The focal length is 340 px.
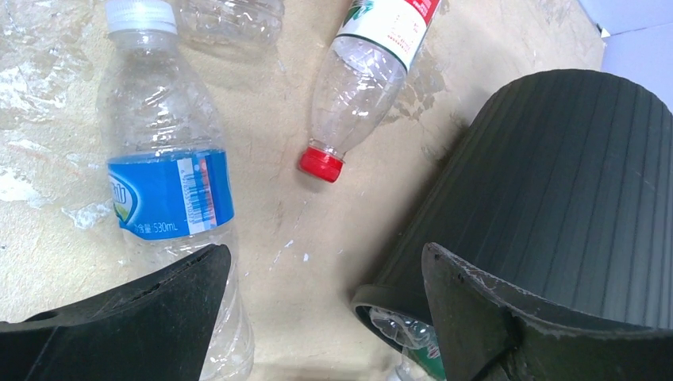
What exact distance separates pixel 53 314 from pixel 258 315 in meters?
0.21

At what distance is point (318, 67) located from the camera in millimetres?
284

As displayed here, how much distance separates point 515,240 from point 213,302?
0.19 metres

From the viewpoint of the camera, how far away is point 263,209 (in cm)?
26.5

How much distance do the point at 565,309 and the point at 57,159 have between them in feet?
0.78

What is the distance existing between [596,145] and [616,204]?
5.0 centimetres

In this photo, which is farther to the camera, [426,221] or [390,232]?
[390,232]

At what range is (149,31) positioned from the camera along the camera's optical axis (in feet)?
0.54

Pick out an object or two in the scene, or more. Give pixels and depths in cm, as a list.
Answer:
- red-capped bottle [373,63]: 24.4 cm
- blue-labelled bottle [171,190]: 16.6 cm
- bin [555,198]: 23.8 cm

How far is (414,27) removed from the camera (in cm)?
24.6

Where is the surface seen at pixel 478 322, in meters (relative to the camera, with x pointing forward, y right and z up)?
(0.089, 0.036, -0.034)

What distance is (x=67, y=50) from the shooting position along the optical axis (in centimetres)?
18.3

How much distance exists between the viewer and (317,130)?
0.26 m

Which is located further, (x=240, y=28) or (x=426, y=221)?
(x=426, y=221)

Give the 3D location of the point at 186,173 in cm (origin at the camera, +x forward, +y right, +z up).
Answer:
(16.9, -7.6, 1.0)

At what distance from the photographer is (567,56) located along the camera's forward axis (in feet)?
1.92

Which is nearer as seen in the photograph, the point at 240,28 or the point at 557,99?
the point at 240,28

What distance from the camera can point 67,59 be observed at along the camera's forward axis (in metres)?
0.18
